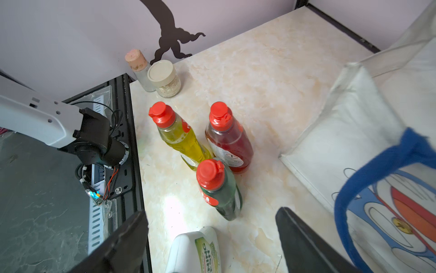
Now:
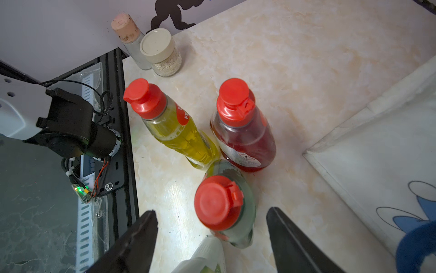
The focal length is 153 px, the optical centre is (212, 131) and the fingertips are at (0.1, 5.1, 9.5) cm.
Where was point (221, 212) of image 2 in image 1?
[212, 174]
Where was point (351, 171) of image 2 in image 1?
[312, 167]
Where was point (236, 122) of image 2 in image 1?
[221, 128]
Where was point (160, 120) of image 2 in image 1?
[171, 129]
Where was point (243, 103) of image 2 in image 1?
[224, 116]
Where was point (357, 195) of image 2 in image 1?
[318, 186]
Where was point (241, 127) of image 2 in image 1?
[224, 131]
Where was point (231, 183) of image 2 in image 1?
[218, 161]
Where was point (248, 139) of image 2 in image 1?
[230, 140]
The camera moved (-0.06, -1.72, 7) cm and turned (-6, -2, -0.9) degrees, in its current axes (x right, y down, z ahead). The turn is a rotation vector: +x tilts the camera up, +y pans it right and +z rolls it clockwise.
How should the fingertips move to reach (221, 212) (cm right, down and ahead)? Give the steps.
Match in image 1: (212, 174)
Lens distortion: small
Without the rotation = (212, 174) rotated by (6, 2, 0.9) degrees = (217, 157)
Parallax in y = 157 - 212 = -55 px
Pixels from centre = 157 - 131 = 26 px
Depth = (focal length · move down - pixels from centre · move ahead) / parallax = (153 · (-1.72) - 26 · 7) / (-55) = (-263.16 - 182) / (-55) = -445.16 / (-55) = 8.1 cm
Right of the camera ≈ 0.5 cm
Down from the camera ≈ 4.0 cm
Offset = (right, down, depth) - fingertips = (0.5, 4.0, 8.1) - (0.1, 5.1, 9.5) = (0.4, -1.1, -1.4) cm
Would the fingertips close on that exact spot? maybe
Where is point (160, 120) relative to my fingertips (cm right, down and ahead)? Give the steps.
Match in image 1: (171, 129)
Lens distortion: small
Without the rotation = (171, 129) rotated by (6, 2, 0.9) degrees = (177, 112)
Parallax in x = 177 - 160 = 17 px
Pixels from centre = 177 - 212 = -35 px
Depth = (focal length · move right - pixels from centre · move ahead) / parallax = (153 · (-0.06) - (-35) · 7) / 17 = (-9.18 - (-245)) / 17 = 235.82 / 17 = 13.9 cm
Right of the camera = (x - centre x) · depth / focal length = (160 - 212) · 13.9 / 153 = -4.7 cm
Down from the camera = (y - centre y) · depth / focal length = (120 - 131) · 13.9 / 153 = -1.0 cm
Offset = (right, down, depth) - fingertips = (-4.7, -1.0, 13.9) - (0.1, 5.1, 9.5) = (-4.8, -6.1, 4.4) cm
Would the fingertips close on that exact spot? no
